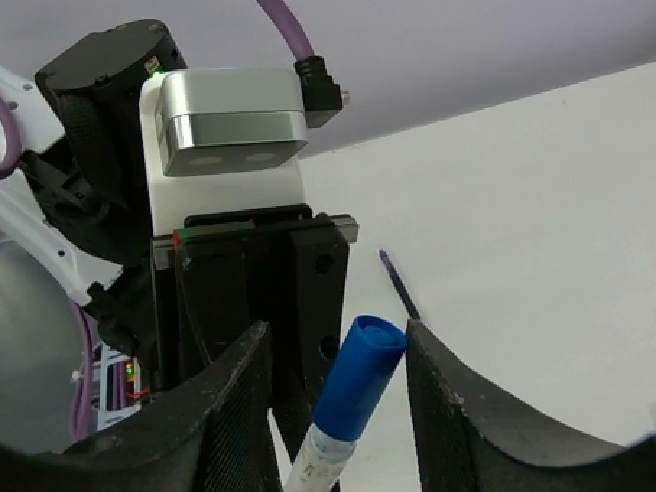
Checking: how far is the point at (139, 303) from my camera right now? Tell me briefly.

The camera sees the point at (139, 303) at a depth of 478 millimetres.

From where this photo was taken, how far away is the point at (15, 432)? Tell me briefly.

Along the camera's viewing axis, the point at (15, 432) is 573 millimetres out.

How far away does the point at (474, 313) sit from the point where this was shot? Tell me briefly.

Looking through the camera, the point at (474, 313) is about 570 millimetres away.

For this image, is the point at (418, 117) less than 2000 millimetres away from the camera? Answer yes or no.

Yes

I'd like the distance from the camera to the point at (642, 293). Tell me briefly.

The depth of the point at (642, 293) is 552 millimetres.

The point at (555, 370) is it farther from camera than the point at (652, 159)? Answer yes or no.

No

